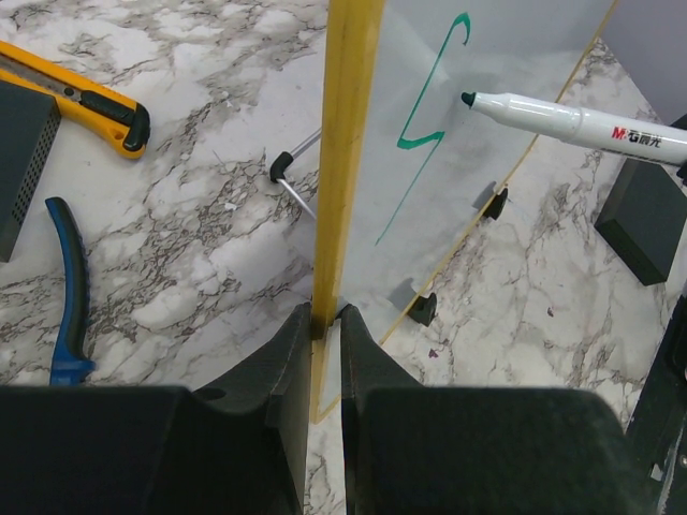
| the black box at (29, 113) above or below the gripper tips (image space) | Above |
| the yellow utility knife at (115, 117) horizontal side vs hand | Left |
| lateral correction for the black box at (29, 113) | Left |
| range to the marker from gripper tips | 9.5 cm |
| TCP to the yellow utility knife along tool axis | 16.2 cm |
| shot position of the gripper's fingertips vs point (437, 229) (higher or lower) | Lower |
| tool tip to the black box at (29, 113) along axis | 14.3 cm |
